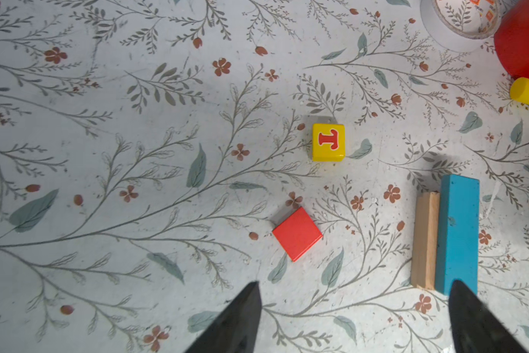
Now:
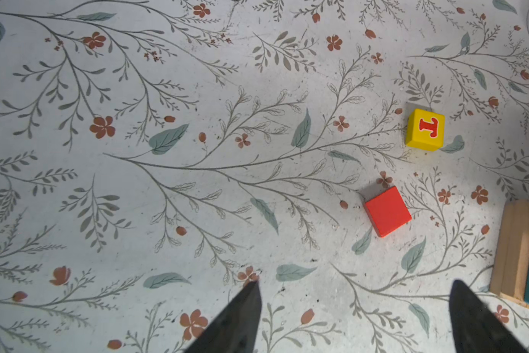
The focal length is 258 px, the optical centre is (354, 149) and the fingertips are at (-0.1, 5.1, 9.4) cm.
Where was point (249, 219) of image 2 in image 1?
[149, 276]
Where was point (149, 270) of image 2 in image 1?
out of view
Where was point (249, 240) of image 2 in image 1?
[151, 299]
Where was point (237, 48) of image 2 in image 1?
[108, 92]
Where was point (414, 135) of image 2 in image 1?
[314, 150]
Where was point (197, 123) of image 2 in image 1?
[69, 186]
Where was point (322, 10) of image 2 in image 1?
[204, 33]
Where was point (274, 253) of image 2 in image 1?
[183, 305]
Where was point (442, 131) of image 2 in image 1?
[343, 141]
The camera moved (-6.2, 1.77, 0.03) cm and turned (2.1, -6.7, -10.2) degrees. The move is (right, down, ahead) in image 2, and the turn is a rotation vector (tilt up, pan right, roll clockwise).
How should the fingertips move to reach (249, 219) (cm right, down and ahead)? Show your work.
Same point in image 1: (149, 276)
Lens distortion: small
Without the rotation = (149, 276) rotated by (-2.1, 6.7, 10.2) degrees = (173, 243)
Disparity in x = 173 - 249 = -76 px
Pixels from centre = 173 - 354 = -181 px
Depth = (focal length · move right - pixels from centre · move ahead) / disparity = (258 · (-6.2) - (-181) · 0.03) / (-76) = (-1599.6 - (-5.43)) / (-76) = -1594.17 / (-76) = 21.0 cm
Right of the camera ≈ -8.5 cm
Down from the camera ≈ 5.3 cm
From the fingertips = (right, down, depth) - fingertips = (-8.5, 5.3, 21.0) - (-0.1, 5.1, 9.4) = (-8.4, 0.2, 11.6) cm
Would closing now pinch that exact spot? no
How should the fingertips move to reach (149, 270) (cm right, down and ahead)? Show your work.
Same point in image 1: out of view, so can't triangulate
Depth ≈ 19.3 cm
Right of the camera ≈ -15.4 cm
Down from the camera ≈ 8.5 cm
From the fingertips = (right, down, depth) - fingertips = (-15.4, 8.5, 19.3) - (-0.1, 5.1, 9.4) = (-15.3, 3.4, 9.9) cm
Would closing now pinch that exact spot? no
